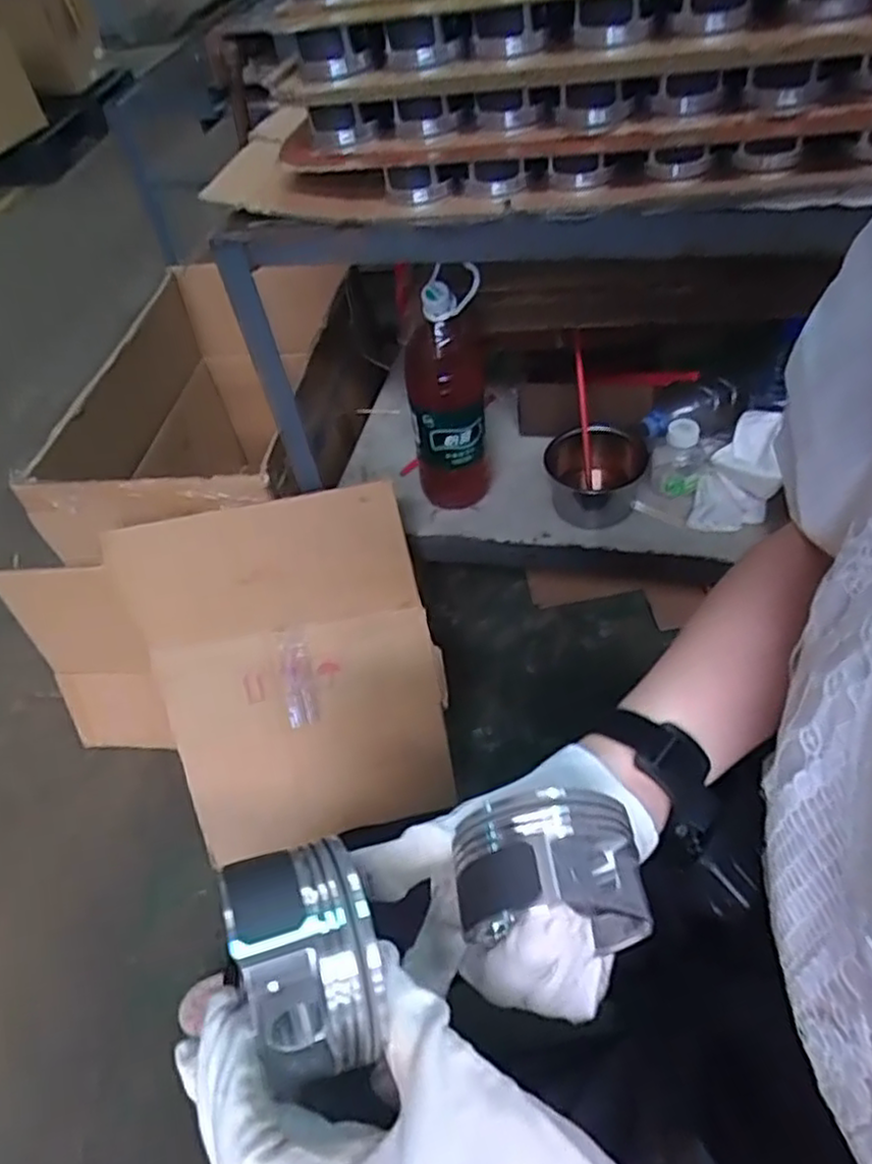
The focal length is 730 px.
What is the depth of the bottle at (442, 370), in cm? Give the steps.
Opposite edges: (439, 264), (451, 509)
True size ~ 33.5 cm
Apparent size = sqrt((451 - 439)**2 + (509 - 264)**2) = 245 px
Depth = focal length * true size / apparent size = 730 * 33.5 / 245 = 99.8 cm
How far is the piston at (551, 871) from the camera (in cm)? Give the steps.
Opposite edges: (454, 871), (641, 873)
True size ~ 7.5 cm
Apparent size = sqrt((641 - 454)**2 + (873 - 871)**2) = 187 px
Depth = focal length * true size / apparent size = 730 * 7.5 / 187 = 29.3 cm
